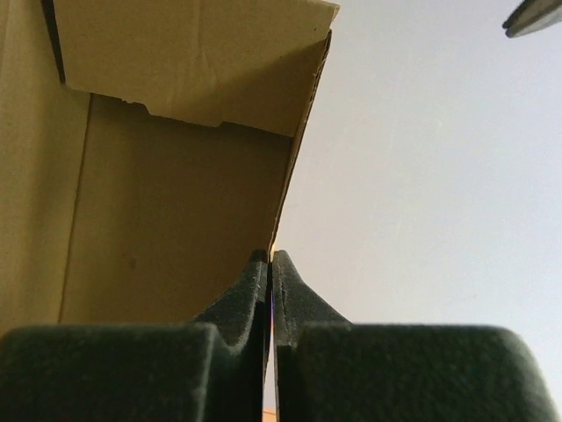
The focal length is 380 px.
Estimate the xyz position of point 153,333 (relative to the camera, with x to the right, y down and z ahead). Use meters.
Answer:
(-0.011, 0.011, 0.033)

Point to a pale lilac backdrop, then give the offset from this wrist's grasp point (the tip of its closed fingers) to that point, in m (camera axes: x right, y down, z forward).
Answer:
(464, 221), offset (0.316, 0.000, 0.500)

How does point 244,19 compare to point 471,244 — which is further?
point 471,244

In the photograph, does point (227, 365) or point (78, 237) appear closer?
point (227, 365)

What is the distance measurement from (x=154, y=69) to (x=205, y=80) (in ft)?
0.062

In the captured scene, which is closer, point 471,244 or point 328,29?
point 328,29

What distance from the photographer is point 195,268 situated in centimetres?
17.6

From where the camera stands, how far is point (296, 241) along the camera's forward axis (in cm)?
68.3

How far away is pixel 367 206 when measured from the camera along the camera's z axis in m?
0.660

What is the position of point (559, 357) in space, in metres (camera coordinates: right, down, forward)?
(0.502, 0.264, 0.686)

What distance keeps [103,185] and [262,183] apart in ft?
0.236

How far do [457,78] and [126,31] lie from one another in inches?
23.56

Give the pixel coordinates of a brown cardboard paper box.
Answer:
(157,212)

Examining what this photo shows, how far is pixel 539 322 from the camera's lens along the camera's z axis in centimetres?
67.6

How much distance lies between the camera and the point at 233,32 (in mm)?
131

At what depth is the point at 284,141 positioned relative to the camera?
16.5cm

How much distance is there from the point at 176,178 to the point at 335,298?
0.577 metres

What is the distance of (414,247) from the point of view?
66.6cm

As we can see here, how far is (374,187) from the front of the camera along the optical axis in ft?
2.141
